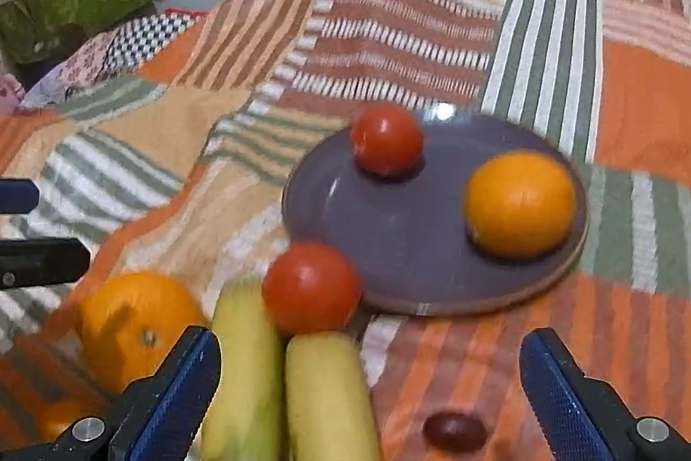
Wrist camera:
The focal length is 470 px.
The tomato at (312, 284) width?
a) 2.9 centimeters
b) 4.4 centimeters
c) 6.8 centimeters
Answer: b) 4.4 centimeters
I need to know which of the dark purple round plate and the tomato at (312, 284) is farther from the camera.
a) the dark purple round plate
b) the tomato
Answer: a) the dark purple round plate
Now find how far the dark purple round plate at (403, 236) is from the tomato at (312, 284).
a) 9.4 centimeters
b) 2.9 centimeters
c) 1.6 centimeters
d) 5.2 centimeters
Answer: a) 9.4 centimeters
